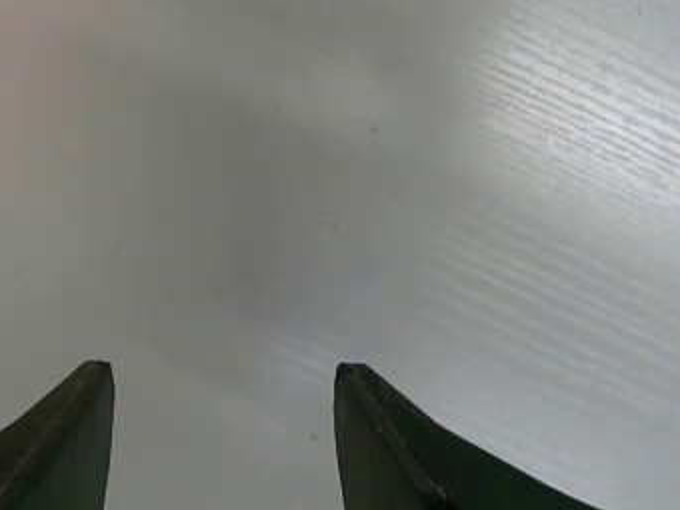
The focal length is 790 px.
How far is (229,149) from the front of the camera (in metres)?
0.25

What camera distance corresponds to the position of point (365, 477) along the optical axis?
11.6 cm

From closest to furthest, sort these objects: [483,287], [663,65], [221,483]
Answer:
[663,65] → [483,287] → [221,483]

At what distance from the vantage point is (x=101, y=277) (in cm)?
26.9

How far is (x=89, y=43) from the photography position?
249 mm

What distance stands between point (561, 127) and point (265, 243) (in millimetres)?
97

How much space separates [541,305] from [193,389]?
0.396 ft

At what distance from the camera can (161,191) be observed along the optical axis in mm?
259

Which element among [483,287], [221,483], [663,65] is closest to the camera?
[663,65]

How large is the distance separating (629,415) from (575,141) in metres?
0.09

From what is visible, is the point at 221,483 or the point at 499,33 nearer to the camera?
the point at 499,33

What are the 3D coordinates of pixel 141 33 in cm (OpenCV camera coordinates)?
(-6.4, -7.1, 24.6)

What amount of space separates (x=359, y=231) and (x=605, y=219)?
73 mm

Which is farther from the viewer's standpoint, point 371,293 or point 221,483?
point 221,483

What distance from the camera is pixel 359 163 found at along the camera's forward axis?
0.820ft

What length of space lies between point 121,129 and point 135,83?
0.052 ft

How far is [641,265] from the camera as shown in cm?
24.9

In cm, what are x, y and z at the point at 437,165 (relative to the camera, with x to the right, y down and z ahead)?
(2.9, -2.8, 24.8)

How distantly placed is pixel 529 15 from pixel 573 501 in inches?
7.01

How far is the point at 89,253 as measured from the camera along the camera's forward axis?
0.27m

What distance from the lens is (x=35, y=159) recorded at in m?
0.26

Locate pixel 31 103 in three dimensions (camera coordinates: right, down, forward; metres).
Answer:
(-0.104, -0.052, 0.256)
